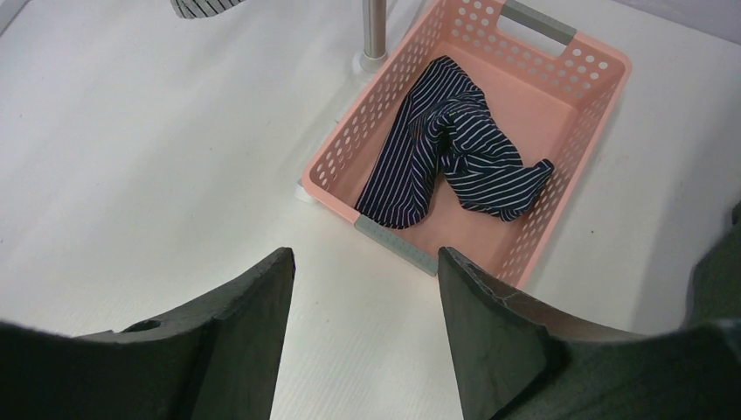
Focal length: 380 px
Looking at this photo, what's the depth of the pink basket at (568, 74)?
A) 652 millimeters
B) 421 millimeters
C) 271 millimeters
-> B) 421 millimeters
Exercise: find the lateral displacement from the fingertips to the pink basket at (568, 74).
A) 225 millimeters left
B) 225 millimeters right
-> B) 225 millimeters right
